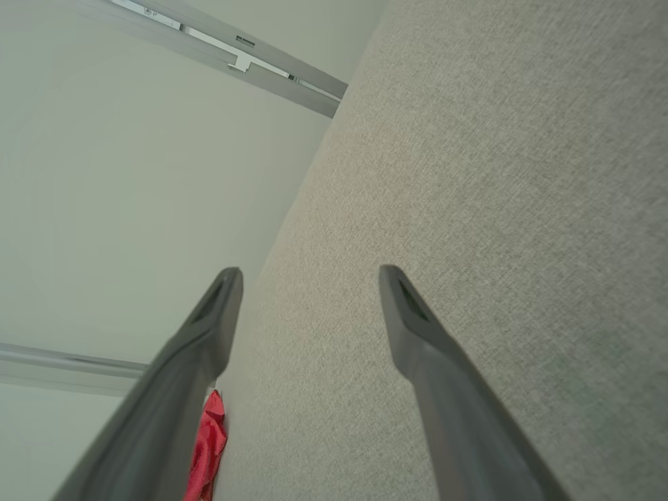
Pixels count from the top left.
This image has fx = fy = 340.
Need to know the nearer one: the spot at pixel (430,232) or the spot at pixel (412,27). the spot at pixel (430,232)
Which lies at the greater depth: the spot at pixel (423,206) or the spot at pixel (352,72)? the spot at pixel (352,72)
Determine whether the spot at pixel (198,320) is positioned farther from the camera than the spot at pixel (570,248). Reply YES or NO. NO
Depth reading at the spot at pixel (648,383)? 11.7 cm
